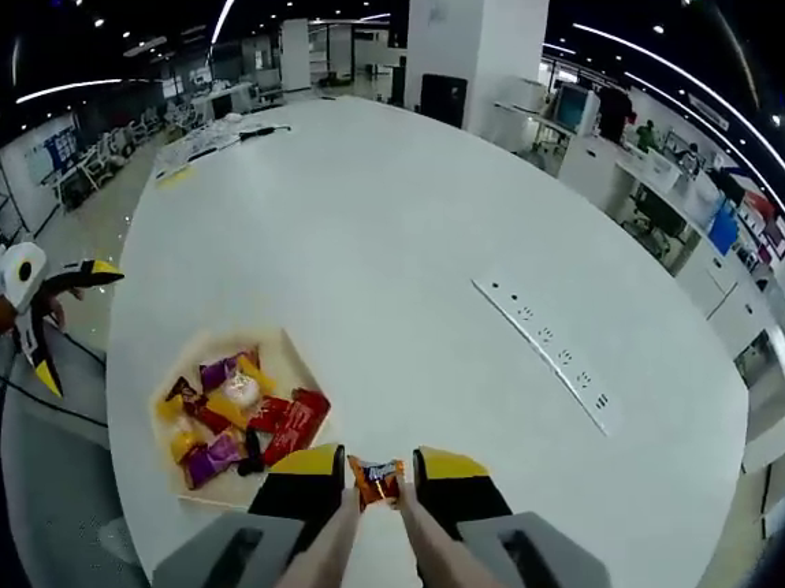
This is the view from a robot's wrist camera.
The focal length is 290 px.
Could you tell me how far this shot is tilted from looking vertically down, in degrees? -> 42
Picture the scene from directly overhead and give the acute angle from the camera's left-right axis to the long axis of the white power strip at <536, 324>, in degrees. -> 57
